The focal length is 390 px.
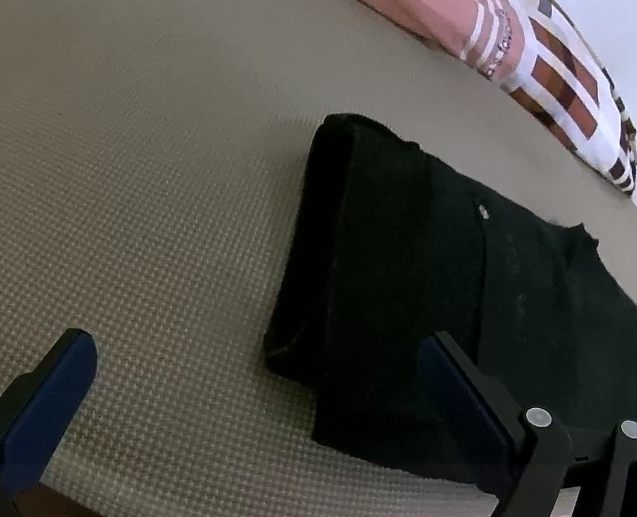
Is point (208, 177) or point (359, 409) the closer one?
point (359, 409)

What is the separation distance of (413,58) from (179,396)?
393mm

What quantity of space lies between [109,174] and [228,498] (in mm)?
159

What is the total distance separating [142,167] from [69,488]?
15.4cm

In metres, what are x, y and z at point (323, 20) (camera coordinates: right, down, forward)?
(0.012, -0.231, 0.331)

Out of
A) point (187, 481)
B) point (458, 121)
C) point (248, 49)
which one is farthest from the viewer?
point (458, 121)

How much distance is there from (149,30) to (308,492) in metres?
0.30

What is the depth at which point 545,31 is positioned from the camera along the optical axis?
0.41 m

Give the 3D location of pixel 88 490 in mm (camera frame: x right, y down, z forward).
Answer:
(-81, 92, 109)

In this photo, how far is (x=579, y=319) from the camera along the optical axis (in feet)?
0.88

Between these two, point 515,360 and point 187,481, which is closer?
point 187,481

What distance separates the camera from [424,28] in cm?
39.9

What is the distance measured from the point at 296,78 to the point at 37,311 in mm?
232

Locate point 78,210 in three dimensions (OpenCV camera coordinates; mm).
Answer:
(-109, -20, 152)

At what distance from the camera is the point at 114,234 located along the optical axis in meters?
0.16

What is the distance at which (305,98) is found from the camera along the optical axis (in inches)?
10.21

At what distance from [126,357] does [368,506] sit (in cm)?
12.9

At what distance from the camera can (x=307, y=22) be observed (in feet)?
1.04

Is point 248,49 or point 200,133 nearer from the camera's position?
point 200,133

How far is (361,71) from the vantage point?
31.2 centimetres

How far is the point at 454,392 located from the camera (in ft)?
0.30

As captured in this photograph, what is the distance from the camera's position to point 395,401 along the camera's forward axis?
15.2 cm

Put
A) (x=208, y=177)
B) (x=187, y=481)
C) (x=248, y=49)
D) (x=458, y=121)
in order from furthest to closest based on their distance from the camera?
(x=458, y=121)
(x=248, y=49)
(x=208, y=177)
(x=187, y=481)
